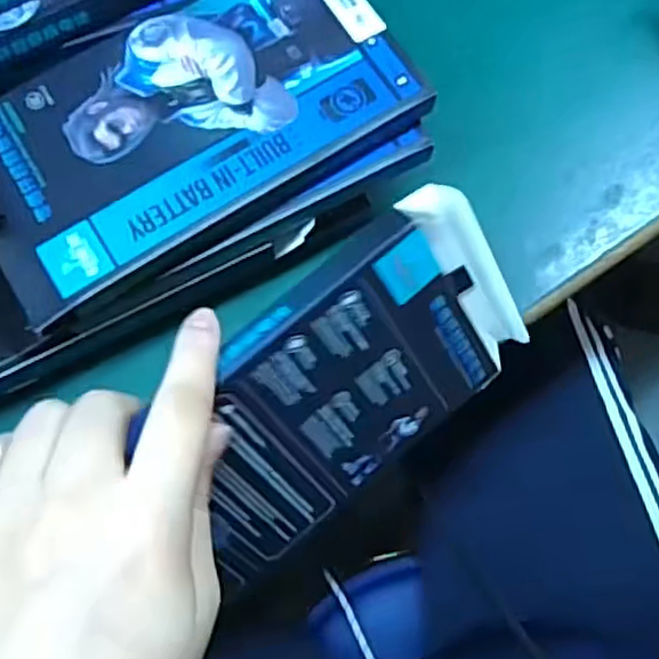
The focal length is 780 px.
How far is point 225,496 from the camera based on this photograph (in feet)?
0.982

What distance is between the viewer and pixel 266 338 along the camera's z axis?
275mm

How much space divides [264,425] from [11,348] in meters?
0.109

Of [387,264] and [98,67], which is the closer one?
[387,264]

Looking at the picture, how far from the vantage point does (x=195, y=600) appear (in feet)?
0.816

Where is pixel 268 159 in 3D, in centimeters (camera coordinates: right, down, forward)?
(-2.4, -6.7, 30.3)

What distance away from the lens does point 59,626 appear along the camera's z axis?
0.228 metres

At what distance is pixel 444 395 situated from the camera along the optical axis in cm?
32.9

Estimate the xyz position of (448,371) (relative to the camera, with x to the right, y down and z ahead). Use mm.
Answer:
(49, 17, 324)

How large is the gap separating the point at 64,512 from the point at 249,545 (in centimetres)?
9.7

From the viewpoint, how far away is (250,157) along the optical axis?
0.303m

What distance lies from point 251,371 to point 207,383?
2.0cm

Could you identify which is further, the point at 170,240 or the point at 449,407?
the point at 449,407

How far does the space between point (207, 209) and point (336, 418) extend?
9.5cm

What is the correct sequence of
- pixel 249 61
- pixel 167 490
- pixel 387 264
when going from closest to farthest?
1. pixel 167 490
2. pixel 387 264
3. pixel 249 61

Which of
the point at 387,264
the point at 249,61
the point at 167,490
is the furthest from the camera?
the point at 249,61

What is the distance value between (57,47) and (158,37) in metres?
0.047

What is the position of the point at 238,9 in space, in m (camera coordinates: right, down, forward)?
(-0.038, -0.134, 0.319)

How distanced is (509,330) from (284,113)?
0.135 m

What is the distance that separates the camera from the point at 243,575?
0.322 meters

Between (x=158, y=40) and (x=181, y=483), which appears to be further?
(x=158, y=40)

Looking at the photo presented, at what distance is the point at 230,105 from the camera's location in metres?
0.309

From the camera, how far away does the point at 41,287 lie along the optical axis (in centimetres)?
29.4
